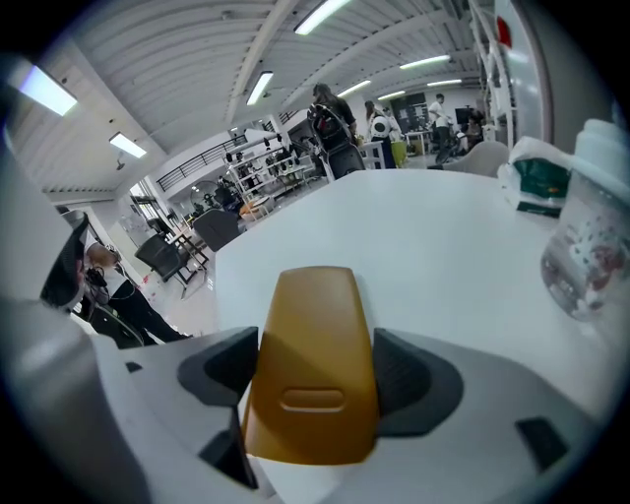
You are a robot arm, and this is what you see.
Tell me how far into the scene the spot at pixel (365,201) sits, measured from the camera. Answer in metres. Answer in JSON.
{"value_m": 0.323}
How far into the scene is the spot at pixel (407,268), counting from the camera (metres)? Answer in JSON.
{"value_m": 0.160}
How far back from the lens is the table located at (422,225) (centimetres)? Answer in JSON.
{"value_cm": 20.1}
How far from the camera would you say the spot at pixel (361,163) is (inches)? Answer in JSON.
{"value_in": 47.6}
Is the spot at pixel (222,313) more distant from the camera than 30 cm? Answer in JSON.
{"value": false}
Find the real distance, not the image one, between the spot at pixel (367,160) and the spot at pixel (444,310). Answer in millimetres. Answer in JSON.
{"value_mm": 2337}
